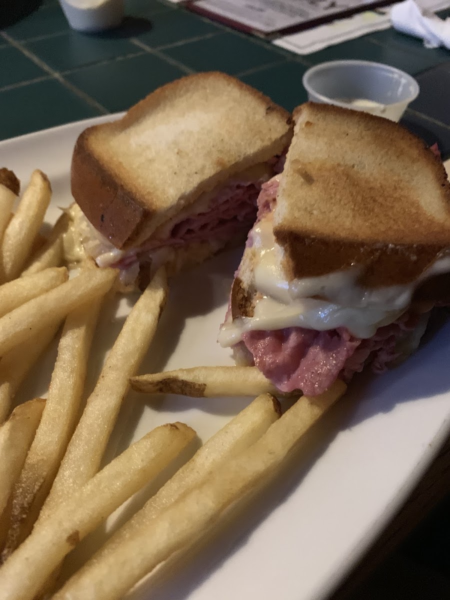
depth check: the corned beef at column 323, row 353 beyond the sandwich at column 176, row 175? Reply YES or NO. NO.
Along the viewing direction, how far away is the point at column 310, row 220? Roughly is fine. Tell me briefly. That's 26 cm.
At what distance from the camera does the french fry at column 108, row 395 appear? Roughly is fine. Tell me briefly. Maybe 25 cm.
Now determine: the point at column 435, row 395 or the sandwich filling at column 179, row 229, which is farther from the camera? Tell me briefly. Looks like the sandwich filling at column 179, row 229.
